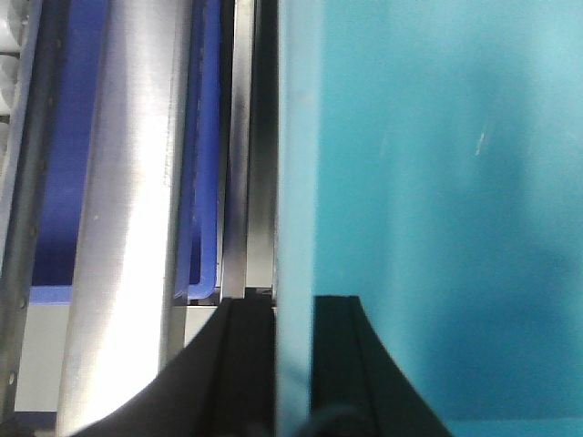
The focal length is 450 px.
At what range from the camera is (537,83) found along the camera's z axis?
19.9cm

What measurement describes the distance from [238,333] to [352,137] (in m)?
0.140

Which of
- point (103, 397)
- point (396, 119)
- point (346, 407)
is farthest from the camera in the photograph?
point (396, 119)

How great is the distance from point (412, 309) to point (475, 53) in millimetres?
119

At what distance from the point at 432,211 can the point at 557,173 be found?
5.4cm

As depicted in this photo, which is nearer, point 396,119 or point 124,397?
point 124,397

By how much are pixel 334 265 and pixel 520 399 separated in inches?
3.74

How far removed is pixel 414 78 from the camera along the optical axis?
0.702 feet

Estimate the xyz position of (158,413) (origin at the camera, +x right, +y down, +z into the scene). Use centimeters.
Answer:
(-1.8, 3.2, 6.7)

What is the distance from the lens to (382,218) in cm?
20.7

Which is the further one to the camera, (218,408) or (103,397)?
(103,397)

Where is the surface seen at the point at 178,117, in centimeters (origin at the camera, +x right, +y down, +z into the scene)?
(-4.6, -3.6, 20.4)

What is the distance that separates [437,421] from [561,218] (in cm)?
16.2

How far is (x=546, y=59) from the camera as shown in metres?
0.196

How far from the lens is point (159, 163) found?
0.649 feet

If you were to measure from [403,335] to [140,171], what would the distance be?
0.448 feet

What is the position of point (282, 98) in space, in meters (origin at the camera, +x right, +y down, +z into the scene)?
(0.000, -0.018, 0.082)

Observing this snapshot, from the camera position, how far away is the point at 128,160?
197 mm

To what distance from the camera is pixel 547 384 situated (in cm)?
19.2

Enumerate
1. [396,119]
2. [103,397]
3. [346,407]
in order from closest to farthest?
[346,407] → [103,397] → [396,119]

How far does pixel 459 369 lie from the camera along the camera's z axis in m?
0.199

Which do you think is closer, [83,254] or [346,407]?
[346,407]

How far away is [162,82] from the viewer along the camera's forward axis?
0.206 metres
